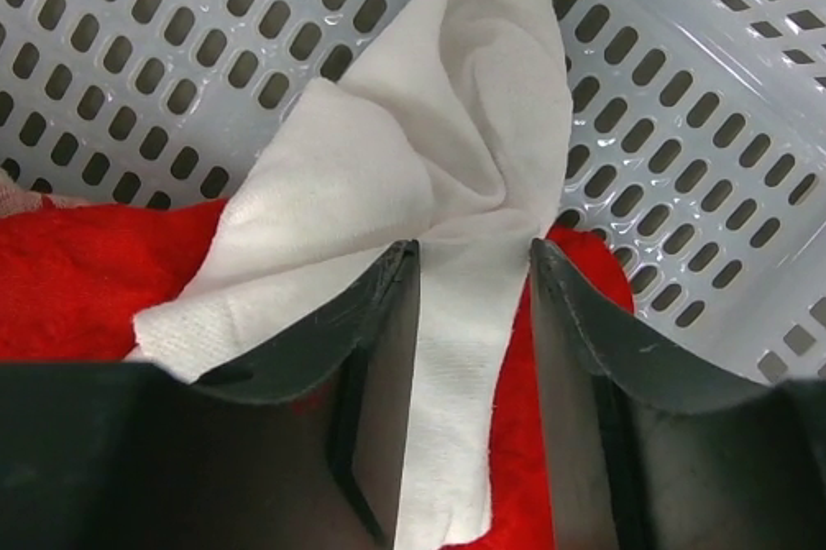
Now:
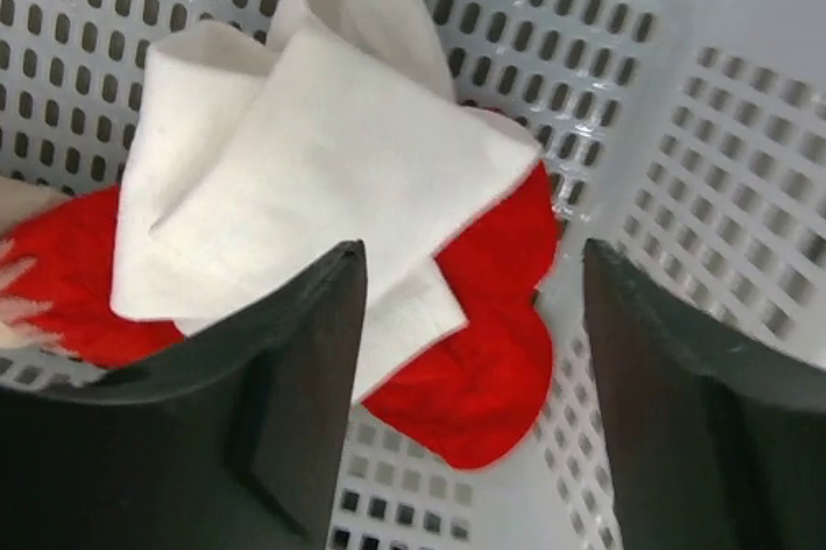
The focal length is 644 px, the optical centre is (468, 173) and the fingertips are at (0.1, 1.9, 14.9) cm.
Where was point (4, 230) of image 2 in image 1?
out of view
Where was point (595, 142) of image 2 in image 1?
[697, 298]
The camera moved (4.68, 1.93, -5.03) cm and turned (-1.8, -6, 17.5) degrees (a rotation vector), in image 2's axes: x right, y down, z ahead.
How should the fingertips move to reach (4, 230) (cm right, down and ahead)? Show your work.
Match in image 1: out of view, so can't triangulate
Depth ≈ 19.4 cm
Right of the camera ≈ -14.2 cm
Down from the camera ≈ 1.7 cm
From the fingertips = (right, down, depth) − fingertips = (-14.2, 1.7, 19.4) − (0.1, 1.9, 14.9) = (-14.3, -0.2, 4.5) cm
If I closed now, would that point be between the fingertips? no
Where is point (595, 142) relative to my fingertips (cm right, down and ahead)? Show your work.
Match in image 1: (697, 298)
Lens distortion: small
Corrected for the turn = (697, 298) rotated by (1.8, 6, -17.5) degrees = (800, 195)
Disparity in x = 800 − 595 = 205 px
Pixels from centre = 800 − 468 = 332 px
Depth = (focal length × move right − pixels from centre × move ahead) ÷ disparity = (644 × 4.68 − 332 × (-5.03)) ÷ 205 = (3013.92 − (-1669.96)) ÷ 205 = 4683.88 ÷ 205 = 22.8 cm
Right of the camera = (x − centre x) × depth ÷ focal length = (595 − 468) × 22.8 ÷ 644 = 4.5 cm
Down from the camera = (y − centre y) × depth ÷ focal length = (142 − 173) × 22.8 ÷ 644 = -1.1 cm
From the fingertips = (right, down, depth) − fingertips = (4.5, -1.1, 22.8) − (0.1, 1.9, 14.9) = (4.4, -3.0, 7.9) cm
If I closed now, would that point be between the fingertips? no
